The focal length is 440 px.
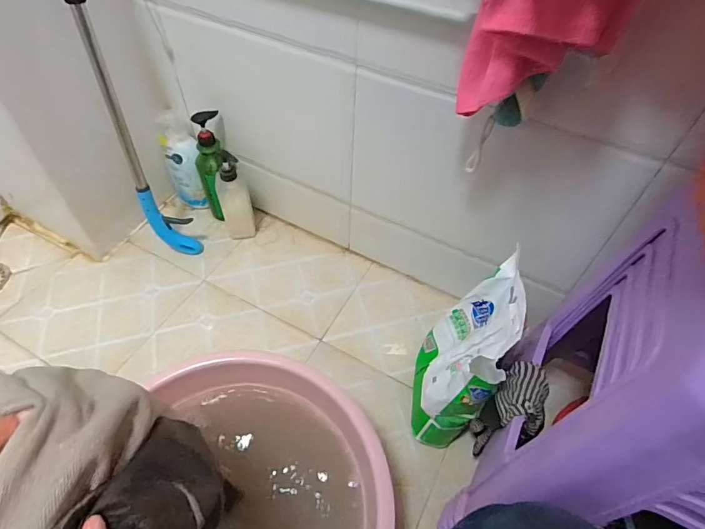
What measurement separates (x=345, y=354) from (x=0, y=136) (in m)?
0.921

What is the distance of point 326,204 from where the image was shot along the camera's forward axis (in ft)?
3.207

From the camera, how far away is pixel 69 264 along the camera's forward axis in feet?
3.252

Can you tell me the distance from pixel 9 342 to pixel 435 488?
0.858 meters

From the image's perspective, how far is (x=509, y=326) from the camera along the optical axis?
24.09 inches

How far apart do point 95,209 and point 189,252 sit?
0.215 metres

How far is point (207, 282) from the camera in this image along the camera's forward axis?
3.159 feet

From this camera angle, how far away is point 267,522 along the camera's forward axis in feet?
1.946

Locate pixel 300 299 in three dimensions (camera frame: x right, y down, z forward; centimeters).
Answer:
(-11.2, 7.6, 94.2)

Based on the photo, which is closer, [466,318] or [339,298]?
[466,318]

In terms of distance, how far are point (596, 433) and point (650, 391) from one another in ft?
0.267

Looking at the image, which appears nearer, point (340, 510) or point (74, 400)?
point (74, 400)

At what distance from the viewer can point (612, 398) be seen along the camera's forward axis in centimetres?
37.1

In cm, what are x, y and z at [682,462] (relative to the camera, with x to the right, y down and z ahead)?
(23.4, 14.0, 31.2)

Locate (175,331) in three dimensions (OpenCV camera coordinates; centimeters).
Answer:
(-35.7, 13.5, 89.1)

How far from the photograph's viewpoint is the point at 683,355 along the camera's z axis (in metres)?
0.301

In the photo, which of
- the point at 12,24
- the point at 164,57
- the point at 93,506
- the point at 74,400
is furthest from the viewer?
the point at 164,57

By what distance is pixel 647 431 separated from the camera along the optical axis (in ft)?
1.104

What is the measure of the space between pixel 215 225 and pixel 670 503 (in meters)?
0.972

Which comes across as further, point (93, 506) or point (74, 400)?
point (74, 400)

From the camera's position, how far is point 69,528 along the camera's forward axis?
10.57 inches

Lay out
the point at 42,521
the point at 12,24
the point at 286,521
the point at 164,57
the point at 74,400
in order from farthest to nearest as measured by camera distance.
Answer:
the point at 164,57
the point at 12,24
the point at 286,521
the point at 74,400
the point at 42,521

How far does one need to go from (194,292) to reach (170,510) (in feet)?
2.201
